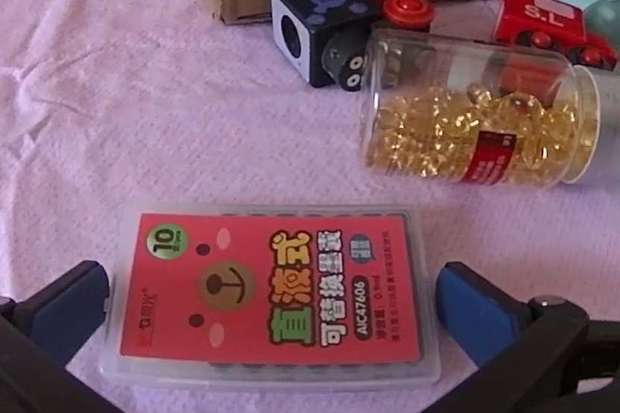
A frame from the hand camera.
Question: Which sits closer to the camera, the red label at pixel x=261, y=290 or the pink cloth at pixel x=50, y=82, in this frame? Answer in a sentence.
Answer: That's the red label.

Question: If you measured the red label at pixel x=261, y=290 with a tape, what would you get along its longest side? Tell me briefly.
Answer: Roughly 7.8 cm at its longest.

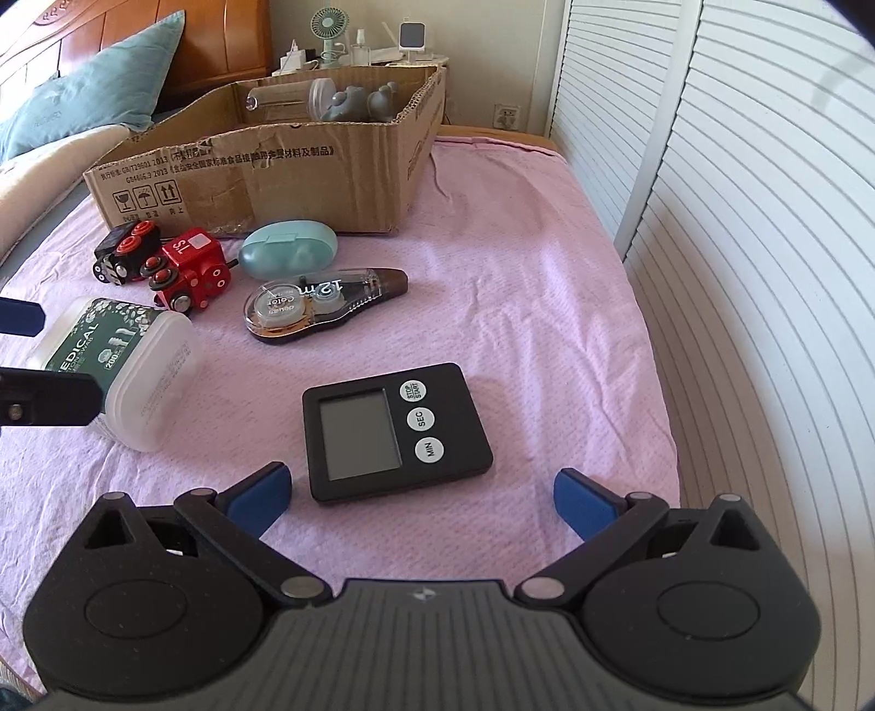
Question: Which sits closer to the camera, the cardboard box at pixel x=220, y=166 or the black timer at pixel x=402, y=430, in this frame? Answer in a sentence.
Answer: That's the black timer.

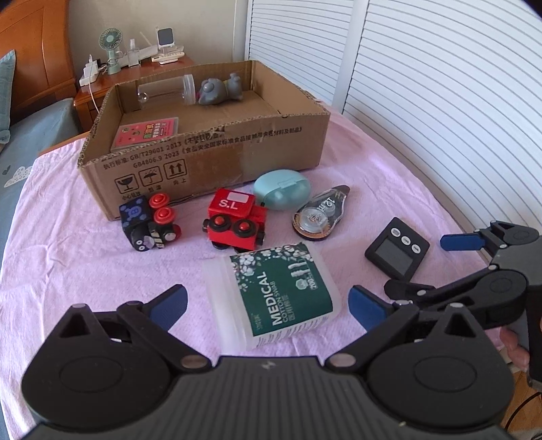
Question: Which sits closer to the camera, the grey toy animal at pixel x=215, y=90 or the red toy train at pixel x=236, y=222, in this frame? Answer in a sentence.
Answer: That's the red toy train.

